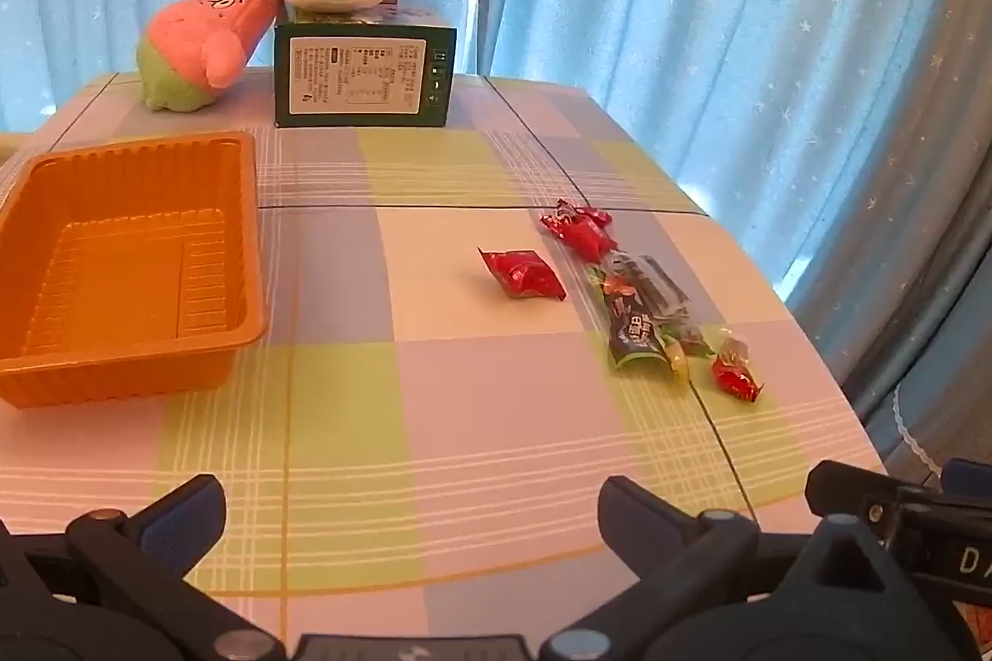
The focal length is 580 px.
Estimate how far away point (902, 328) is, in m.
1.007
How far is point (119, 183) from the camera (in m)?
0.456
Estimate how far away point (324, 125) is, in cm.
63.7
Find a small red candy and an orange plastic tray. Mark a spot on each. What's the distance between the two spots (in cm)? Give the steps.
Small red candy: pixel (524, 273), depth ≈ 42.5 cm
Orange plastic tray: pixel (113, 277), depth ≈ 41.8 cm
Difference in the image plane ≈ 32.4 cm
Depth difference = 42.5 - 41.8 = 0.7 cm
Distance = √(difference in the image plane² + depth difference²) = √(32.4² + 0.7²) = 32.4 cm
